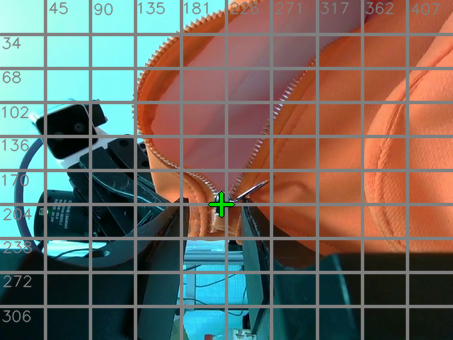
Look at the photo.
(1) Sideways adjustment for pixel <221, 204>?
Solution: right 0.004 m
